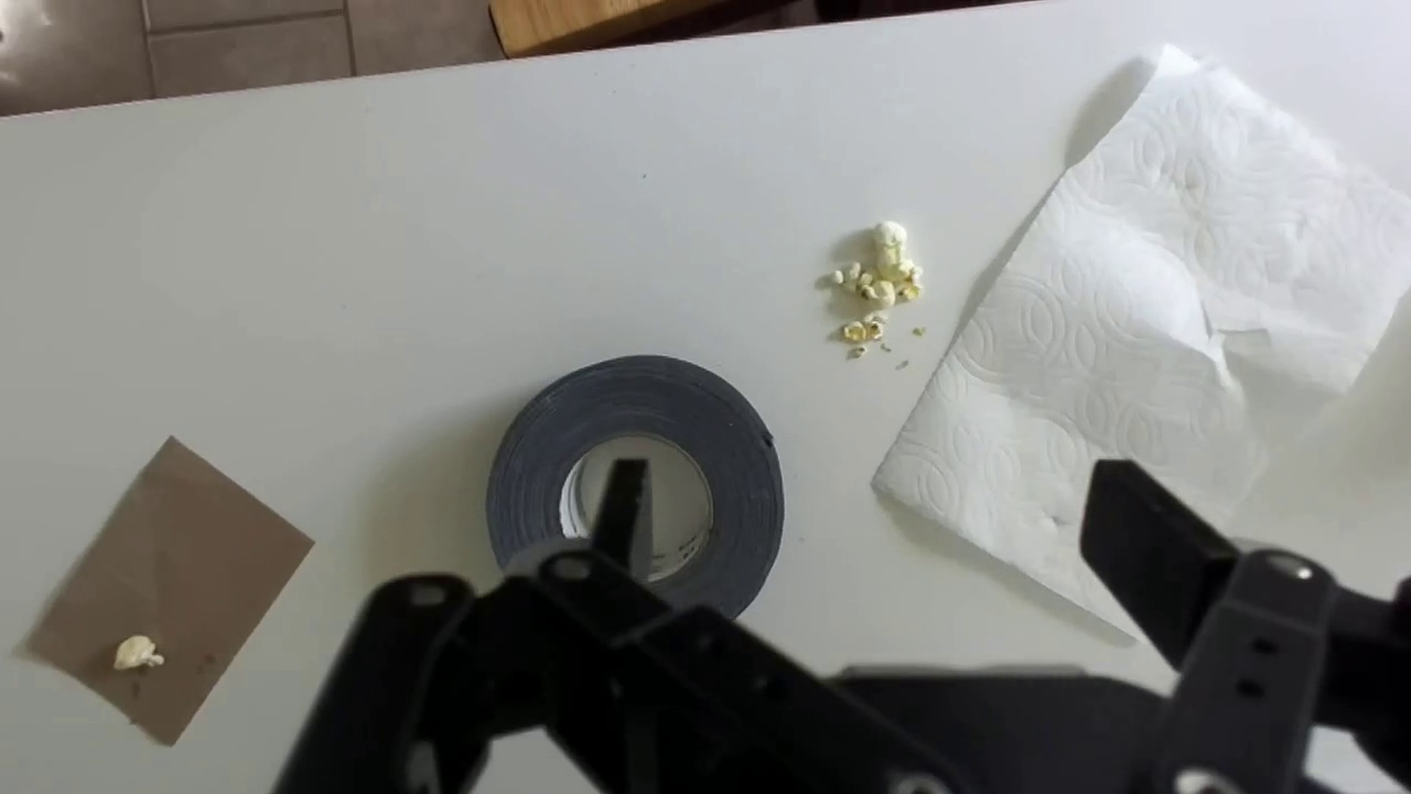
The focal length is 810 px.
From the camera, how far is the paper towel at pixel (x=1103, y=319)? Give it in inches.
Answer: The depth is 16.7 inches.
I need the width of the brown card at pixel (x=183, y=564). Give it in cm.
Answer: roughly 10.9 centimetres
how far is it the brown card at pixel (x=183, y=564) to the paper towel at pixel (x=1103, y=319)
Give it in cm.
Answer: 54.3 centimetres
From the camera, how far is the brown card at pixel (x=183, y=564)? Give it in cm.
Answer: Roughly 48.5 centimetres.
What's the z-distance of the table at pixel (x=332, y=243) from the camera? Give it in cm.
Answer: The depth is 45.6 centimetres.
